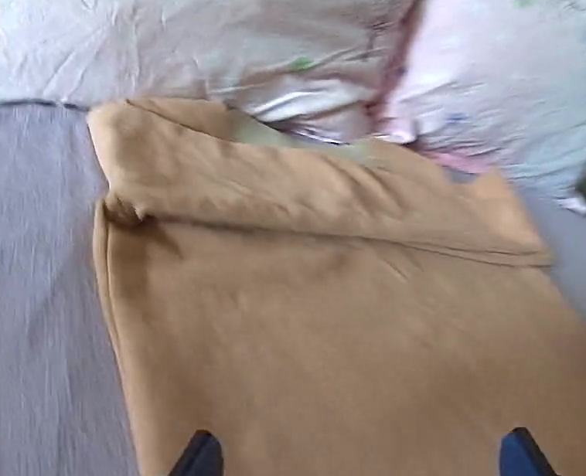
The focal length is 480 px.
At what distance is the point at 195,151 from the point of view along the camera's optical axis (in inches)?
14.66

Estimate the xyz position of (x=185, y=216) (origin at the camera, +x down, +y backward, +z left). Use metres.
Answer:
(-0.014, -0.293, 0.067)

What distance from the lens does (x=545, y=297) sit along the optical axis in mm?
388

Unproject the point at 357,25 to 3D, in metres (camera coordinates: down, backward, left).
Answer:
(-0.226, -0.466, -0.060)

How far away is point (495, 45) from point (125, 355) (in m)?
0.56

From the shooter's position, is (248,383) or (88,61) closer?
(248,383)

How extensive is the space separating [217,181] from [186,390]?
0.584 ft

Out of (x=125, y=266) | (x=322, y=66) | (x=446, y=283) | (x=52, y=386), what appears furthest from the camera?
(x=322, y=66)

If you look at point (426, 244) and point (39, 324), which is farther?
point (426, 244)

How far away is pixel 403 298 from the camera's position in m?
0.32

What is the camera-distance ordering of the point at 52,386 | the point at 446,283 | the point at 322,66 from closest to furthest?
the point at 52,386 < the point at 446,283 < the point at 322,66

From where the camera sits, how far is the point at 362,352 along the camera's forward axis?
26.1 cm

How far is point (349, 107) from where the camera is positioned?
499 mm

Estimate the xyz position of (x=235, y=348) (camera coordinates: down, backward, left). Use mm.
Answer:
(54, -233, 29)

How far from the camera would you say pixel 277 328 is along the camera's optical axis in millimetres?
255

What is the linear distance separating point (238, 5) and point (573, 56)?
18.55 inches

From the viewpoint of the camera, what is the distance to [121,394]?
19.4cm

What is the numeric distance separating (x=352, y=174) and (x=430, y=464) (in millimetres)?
283

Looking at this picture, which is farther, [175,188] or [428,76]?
[428,76]

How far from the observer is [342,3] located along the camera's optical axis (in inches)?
17.42

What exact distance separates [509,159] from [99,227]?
0.57m

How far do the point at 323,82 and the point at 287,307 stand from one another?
0.29 metres

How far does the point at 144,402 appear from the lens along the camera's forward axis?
193 millimetres
